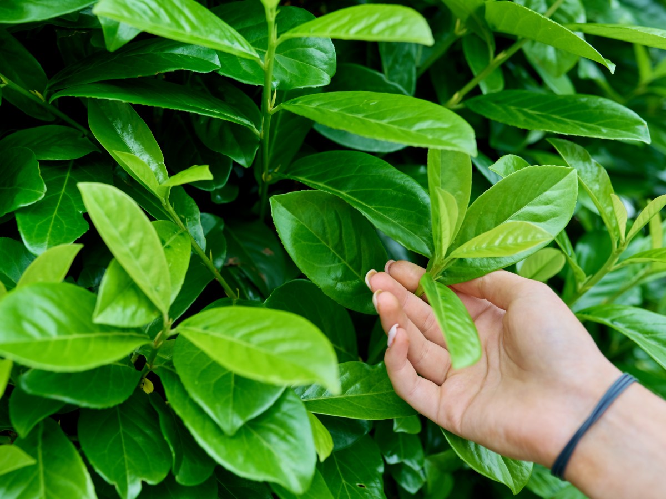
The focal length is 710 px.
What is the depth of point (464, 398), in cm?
42.9
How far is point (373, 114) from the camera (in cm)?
36.6
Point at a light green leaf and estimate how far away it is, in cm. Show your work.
Pixel: (389, 120)
Edge pixels: (282, 103), (472, 136)
Size in the image = √((472 - 282)² + (136 - 103)²) = 193 px
Real size ≈ 9.8 cm
Distance = focal length · real size / size in the image = 710 · 9.8 / 193 = 36.1 cm
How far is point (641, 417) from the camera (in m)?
0.394
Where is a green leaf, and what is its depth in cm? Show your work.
Pixel: (157, 96)
Edge pixels: (57, 92), (250, 123)
Size in the image = √((250 - 57)² + (123 - 92)²) = 195 px
Real size ≈ 10.7 cm
Distance = focal length · real size / size in the image = 710 · 10.7 / 195 = 39.0 cm
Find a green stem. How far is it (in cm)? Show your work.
Pixel: (267, 112)
Edge pixels: (261, 217), (271, 8)
Size in the image = √((271 - 261)² + (217 - 8)²) = 209 px
Real size ≈ 11.9 cm
Distance = focal length · real size / size in the image = 710 · 11.9 / 209 = 40.4 cm
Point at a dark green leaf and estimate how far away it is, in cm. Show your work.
Pixel: (329, 243)
Edge pixels: (287, 194), (373, 311)
Size in the image = √((373 - 287)² + (311 - 194)²) = 145 px
Real size ≈ 8.6 cm
Distance = focal length · real size / size in the image = 710 · 8.6 / 145 = 42.1 cm
